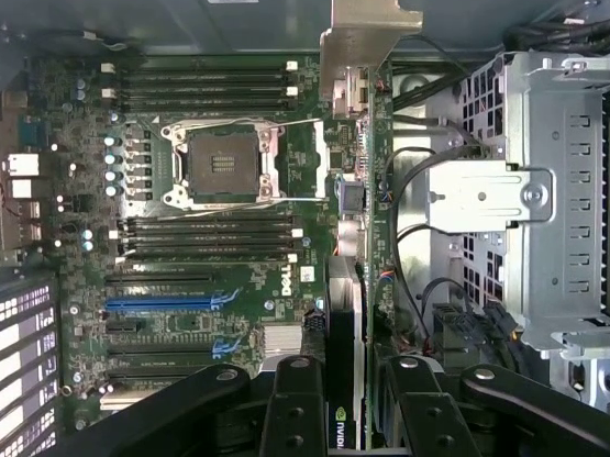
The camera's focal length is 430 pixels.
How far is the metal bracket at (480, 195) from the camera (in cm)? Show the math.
Physical size: about 8.2 cm
Edge pixels: (431, 197), (551, 194)
Apparent size = sqrt((551 - 431)^2 + (197 - 194)^2) = 120 px
Distance = focal length * physical size / apparent size = 430 * 8.2 / 120 = 29.4 cm
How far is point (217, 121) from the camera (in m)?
0.36
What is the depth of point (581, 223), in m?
0.29
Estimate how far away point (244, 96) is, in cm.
35.9
